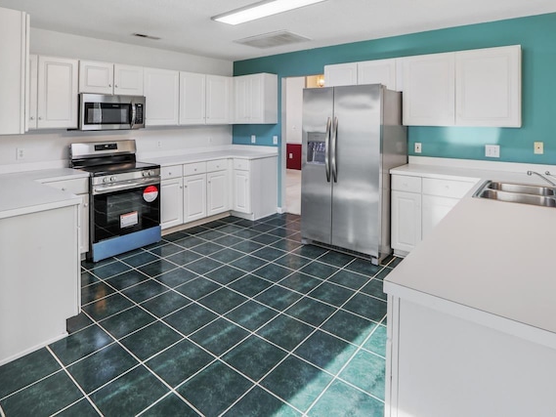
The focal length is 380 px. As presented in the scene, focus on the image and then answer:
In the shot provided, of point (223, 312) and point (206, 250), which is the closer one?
point (223, 312)

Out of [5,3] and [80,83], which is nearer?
[5,3]

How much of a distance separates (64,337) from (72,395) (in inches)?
25.3

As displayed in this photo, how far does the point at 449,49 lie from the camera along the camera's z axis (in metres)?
3.93

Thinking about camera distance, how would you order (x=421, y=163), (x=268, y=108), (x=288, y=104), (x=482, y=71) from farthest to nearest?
(x=288, y=104)
(x=268, y=108)
(x=421, y=163)
(x=482, y=71)

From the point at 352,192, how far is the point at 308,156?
0.68m

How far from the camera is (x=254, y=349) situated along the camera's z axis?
241 centimetres

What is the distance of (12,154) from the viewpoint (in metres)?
3.77

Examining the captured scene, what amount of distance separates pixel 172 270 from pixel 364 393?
227 cm

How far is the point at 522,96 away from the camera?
3542mm

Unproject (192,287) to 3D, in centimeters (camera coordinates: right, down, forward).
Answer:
(-74, 69, 330)

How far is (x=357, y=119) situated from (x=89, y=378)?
311 centimetres

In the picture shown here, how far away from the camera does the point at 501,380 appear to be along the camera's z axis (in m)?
1.04

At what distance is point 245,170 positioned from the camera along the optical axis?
5333 mm

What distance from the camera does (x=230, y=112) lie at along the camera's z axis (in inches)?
226

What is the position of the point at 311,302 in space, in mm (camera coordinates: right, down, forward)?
(266, 752, 3039)

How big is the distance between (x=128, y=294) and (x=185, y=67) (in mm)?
3565

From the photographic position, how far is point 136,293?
3.17 m

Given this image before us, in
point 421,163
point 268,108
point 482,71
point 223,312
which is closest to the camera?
point 223,312

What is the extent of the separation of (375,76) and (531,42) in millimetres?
1419

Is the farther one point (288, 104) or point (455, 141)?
point (288, 104)

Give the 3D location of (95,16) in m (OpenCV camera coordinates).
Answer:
(-1.70, -1.79, 3.51)

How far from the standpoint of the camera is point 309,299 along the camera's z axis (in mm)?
3092
